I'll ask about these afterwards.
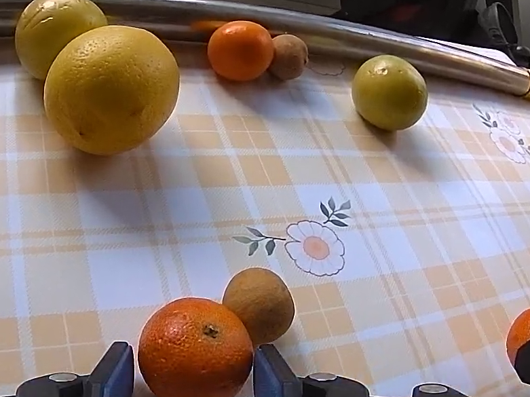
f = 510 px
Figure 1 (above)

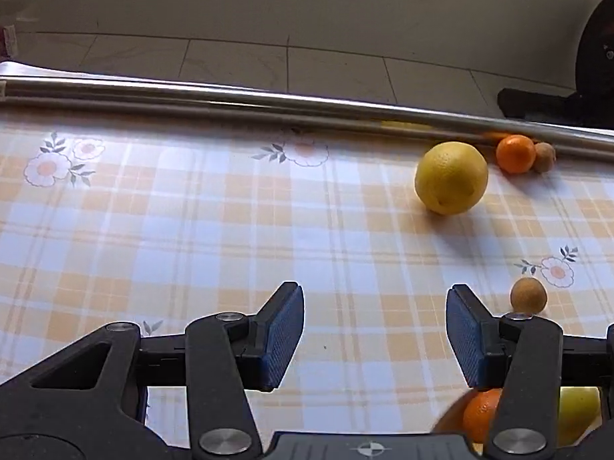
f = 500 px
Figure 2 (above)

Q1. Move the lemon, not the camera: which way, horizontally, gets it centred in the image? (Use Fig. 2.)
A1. left

